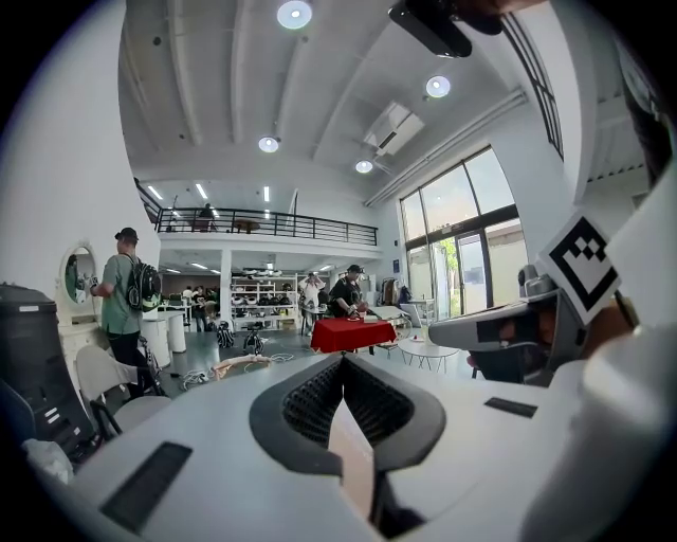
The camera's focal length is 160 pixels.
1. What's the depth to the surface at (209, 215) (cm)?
About 406.4 cm
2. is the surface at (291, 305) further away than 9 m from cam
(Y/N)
N
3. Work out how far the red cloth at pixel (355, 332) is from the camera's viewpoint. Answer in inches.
About 59.8 in
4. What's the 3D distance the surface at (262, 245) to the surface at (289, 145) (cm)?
About 356.0 cm
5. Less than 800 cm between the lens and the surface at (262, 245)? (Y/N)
Y
